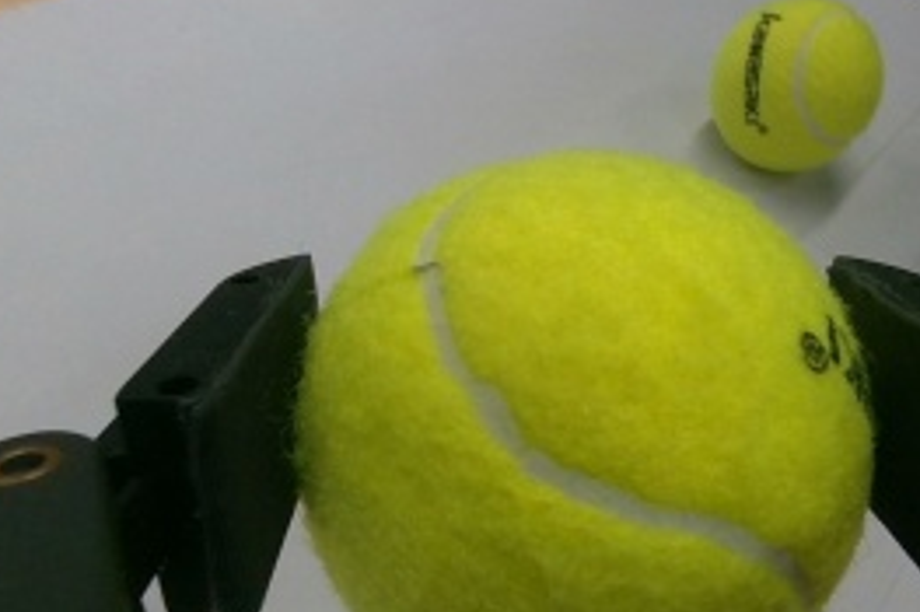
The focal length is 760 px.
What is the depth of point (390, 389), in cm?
6.4
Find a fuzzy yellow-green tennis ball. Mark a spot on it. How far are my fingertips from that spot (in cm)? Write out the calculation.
Where the fingertips would meet: at (554, 341), depth ≈ 10.8 cm
Fuzzy yellow-green tennis ball: at (585, 424), depth ≈ 5.9 cm
Forward = object depth − fingertip depth = 5.9 − 10.8 = -4.9 cm
Right of the fingertips ≈ 0.0 cm
Down from the fingertips ≈ 0.9 cm
Straight-line distance = √(forward² + right² + down²) = √((-4.9)² + 0.0² + 0.9²) = 5.0 cm
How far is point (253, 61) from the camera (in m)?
0.316
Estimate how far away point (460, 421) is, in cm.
6.1
